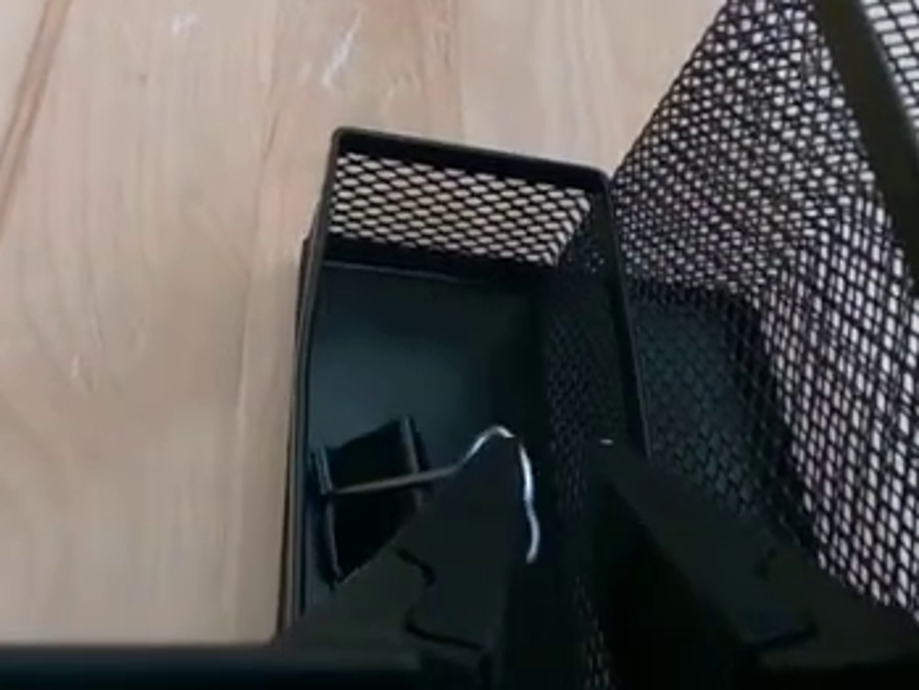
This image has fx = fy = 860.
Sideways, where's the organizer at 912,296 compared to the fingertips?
3.4 cm right, more or less.

